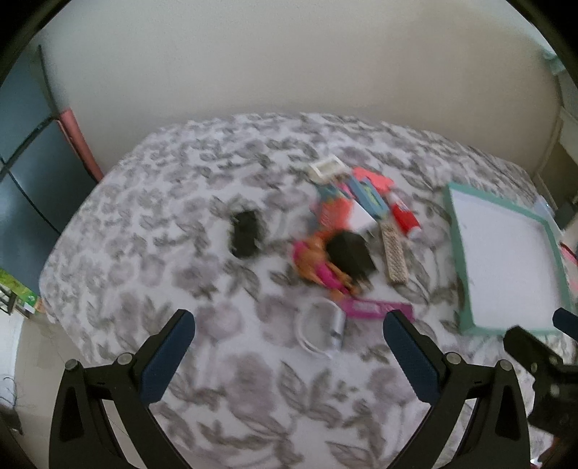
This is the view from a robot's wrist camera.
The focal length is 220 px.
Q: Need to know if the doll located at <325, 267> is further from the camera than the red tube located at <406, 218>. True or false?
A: false
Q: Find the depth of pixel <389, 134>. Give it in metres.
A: Roughly 0.415 metres.
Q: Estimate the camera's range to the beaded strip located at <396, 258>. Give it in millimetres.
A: Somewhere near 236 millimetres.
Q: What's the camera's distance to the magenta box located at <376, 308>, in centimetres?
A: About 21.1 centimetres.
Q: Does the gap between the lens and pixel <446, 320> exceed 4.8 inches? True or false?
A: true
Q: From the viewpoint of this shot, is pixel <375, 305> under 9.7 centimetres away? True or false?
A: false
